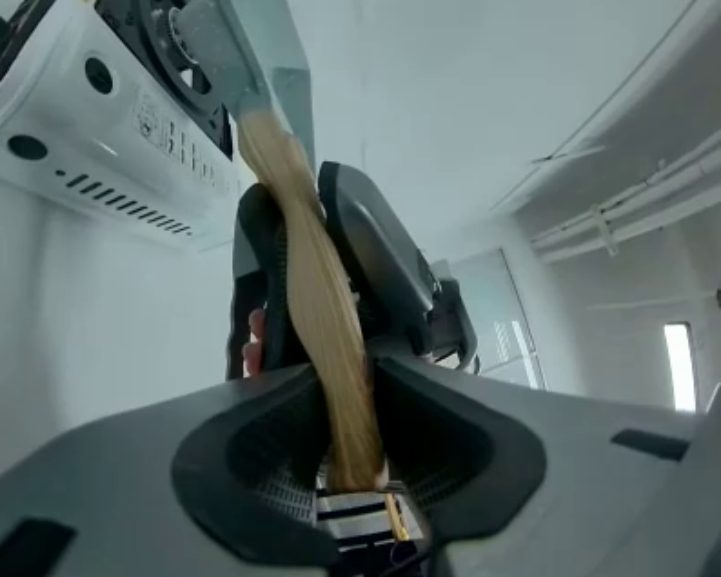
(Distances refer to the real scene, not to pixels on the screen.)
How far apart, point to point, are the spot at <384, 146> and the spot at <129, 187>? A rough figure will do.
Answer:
They're about 77 centimeters apart.
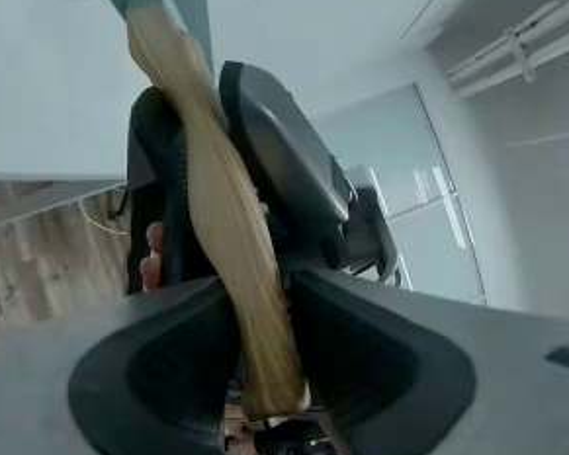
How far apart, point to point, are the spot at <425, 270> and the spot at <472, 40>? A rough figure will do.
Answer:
They're about 231 centimeters apart.
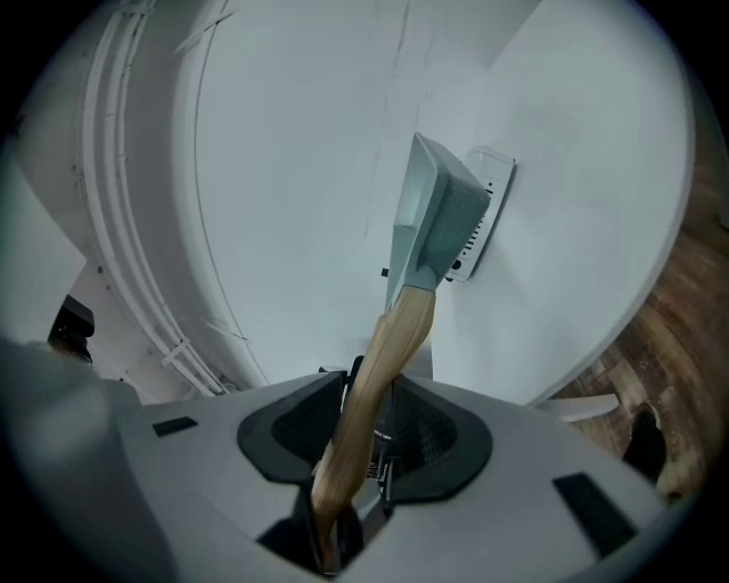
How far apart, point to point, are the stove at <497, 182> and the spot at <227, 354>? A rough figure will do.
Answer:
They're about 284 centimeters apart.
